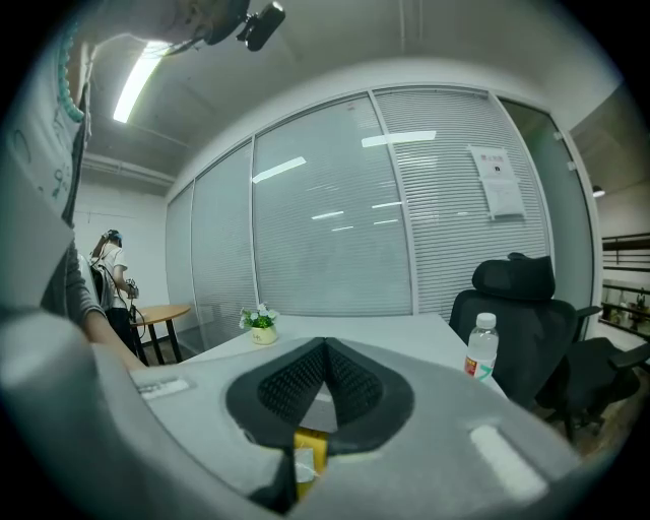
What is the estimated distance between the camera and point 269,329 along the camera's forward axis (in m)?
0.64

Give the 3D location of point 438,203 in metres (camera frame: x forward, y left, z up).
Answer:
(0.766, -0.660, 0.336)

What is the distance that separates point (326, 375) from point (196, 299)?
2178mm

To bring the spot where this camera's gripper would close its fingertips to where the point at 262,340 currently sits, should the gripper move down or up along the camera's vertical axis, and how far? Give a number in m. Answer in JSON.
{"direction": "down", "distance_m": 0.309}

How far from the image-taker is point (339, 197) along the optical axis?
0.96m

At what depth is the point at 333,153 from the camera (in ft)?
3.19

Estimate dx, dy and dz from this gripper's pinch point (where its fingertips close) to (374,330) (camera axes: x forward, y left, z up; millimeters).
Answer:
(571, -231, -283)

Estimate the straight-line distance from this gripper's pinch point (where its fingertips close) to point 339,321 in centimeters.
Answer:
80.3

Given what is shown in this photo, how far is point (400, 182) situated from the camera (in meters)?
0.82

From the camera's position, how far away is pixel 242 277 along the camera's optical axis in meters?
1.23

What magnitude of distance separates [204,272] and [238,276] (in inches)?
23.59

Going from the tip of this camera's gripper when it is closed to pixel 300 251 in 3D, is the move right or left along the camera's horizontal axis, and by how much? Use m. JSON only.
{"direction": "left", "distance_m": 0.180}

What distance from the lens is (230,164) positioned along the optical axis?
4.378 feet

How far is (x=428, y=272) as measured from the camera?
79.0cm

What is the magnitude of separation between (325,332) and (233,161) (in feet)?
5.97

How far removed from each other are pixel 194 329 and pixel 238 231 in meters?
1.59

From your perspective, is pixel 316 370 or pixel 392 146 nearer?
pixel 316 370

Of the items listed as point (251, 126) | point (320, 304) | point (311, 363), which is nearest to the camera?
point (311, 363)

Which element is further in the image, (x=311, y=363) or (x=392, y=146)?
(x=392, y=146)

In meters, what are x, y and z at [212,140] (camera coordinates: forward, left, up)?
(1.472, 1.547, 1.619)

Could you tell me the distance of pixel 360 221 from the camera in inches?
36.32

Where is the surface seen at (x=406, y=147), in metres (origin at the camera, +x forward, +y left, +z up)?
(0.810, -0.523, 0.739)

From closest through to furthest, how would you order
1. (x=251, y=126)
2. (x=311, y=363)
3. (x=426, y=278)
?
(x=311, y=363) < (x=426, y=278) < (x=251, y=126)

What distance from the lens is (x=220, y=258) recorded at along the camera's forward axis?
133.3cm

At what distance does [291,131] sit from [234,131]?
922 millimetres

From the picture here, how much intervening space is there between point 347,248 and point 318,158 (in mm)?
701
